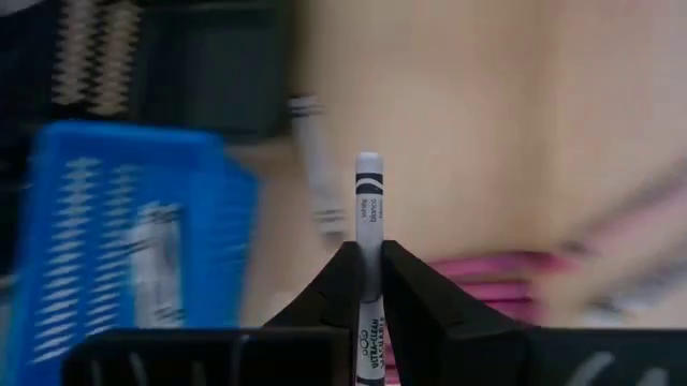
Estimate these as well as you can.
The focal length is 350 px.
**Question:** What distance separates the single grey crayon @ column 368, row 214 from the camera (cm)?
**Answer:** 10.0 cm

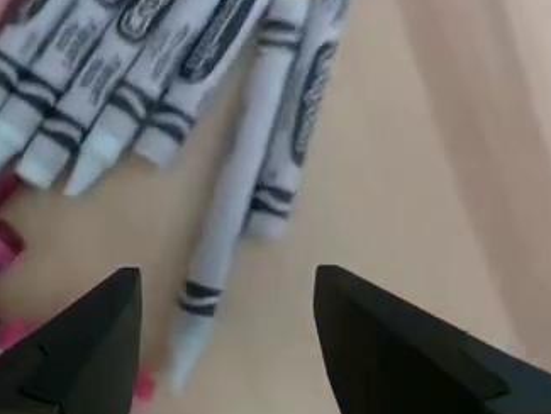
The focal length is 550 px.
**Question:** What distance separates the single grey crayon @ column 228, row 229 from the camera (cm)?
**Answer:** 12.7 cm

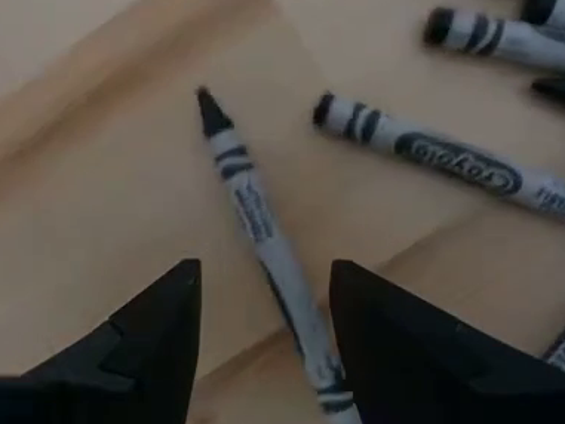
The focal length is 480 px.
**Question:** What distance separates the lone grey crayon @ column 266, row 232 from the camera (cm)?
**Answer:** 11.7 cm

